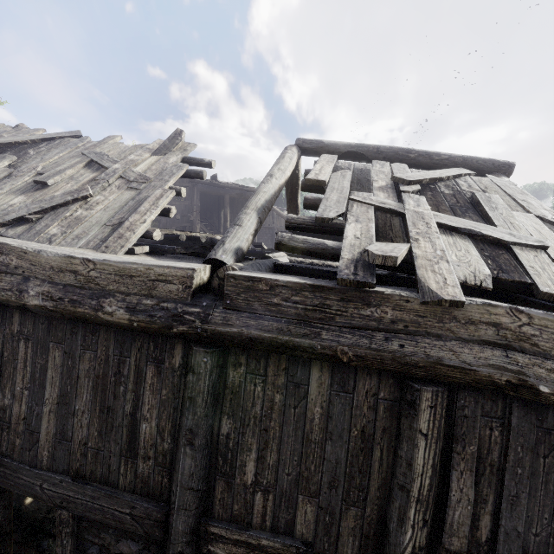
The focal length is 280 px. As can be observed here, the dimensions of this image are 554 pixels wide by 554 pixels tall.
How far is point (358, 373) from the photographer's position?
113 inches

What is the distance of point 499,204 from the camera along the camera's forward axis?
14.1ft

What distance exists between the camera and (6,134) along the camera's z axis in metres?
7.98

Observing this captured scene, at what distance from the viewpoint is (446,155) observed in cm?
648

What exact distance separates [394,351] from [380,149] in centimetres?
582

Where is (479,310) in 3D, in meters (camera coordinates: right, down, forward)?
(1.93, 0.32, 2.64)

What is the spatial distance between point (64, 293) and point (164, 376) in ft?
5.30

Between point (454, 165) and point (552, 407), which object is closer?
point (552, 407)

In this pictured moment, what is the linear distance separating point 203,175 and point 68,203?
9.17ft

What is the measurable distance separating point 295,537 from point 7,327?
449 cm

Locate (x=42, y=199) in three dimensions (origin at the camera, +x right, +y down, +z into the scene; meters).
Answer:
(-4.55, -1.51, 5.39)

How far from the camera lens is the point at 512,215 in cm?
402

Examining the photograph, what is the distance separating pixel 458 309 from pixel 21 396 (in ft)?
17.9

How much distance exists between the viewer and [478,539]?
276 cm

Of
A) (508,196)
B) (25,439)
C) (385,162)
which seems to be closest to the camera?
(25,439)

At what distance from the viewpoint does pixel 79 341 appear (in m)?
3.53

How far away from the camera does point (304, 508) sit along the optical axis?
3.08m

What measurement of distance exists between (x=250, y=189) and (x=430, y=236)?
1949 centimetres

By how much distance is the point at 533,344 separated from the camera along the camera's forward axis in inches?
101

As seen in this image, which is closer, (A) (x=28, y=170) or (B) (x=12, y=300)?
(B) (x=12, y=300)

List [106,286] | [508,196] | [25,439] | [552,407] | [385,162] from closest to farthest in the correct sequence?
[552,407]
[106,286]
[25,439]
[508,196]
[385,162]

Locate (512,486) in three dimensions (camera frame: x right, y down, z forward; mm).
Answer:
(2252, 2004, 2645)

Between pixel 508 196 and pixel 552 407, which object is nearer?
pixel 552 407
